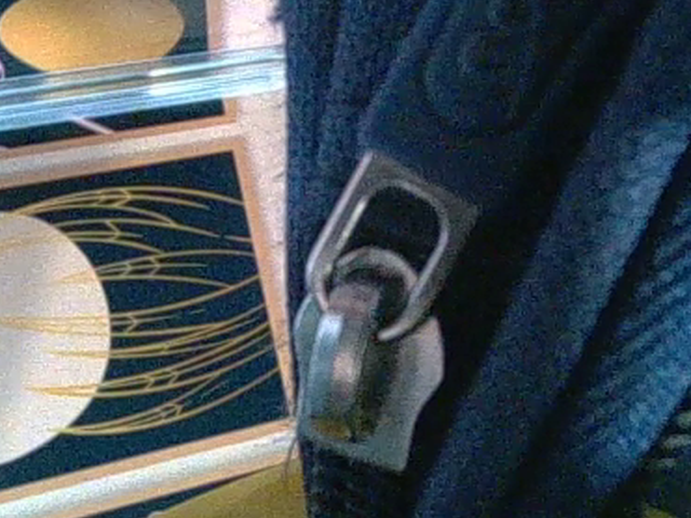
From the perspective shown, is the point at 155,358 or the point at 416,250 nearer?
the point at 416,250

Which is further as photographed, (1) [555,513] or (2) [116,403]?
(2) [116,403]

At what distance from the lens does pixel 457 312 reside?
6.5 cm

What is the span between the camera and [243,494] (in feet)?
0.26

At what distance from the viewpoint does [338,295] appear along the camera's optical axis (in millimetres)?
65

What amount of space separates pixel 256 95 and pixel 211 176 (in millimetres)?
113

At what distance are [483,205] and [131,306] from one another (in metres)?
0.76

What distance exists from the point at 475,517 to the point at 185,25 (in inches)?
30.77

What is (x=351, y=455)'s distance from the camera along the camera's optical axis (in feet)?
0.22

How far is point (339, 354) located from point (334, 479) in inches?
0.54

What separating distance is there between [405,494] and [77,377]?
753mm

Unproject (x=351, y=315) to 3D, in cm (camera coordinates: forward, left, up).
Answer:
(6.4, -0.1, -0.5)

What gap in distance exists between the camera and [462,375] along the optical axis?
66mm

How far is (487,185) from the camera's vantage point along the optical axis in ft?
0.20

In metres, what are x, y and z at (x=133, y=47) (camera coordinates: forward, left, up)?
(0.791, 0.229, 0.229)

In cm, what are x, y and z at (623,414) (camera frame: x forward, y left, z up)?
(6.1, -2.3, -1.3)

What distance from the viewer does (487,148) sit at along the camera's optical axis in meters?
0.06

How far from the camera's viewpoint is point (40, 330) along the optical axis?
2.521 ft

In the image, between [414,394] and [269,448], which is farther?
[269,448]

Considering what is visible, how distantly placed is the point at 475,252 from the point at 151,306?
0.76 m

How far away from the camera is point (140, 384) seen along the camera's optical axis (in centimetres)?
76.8
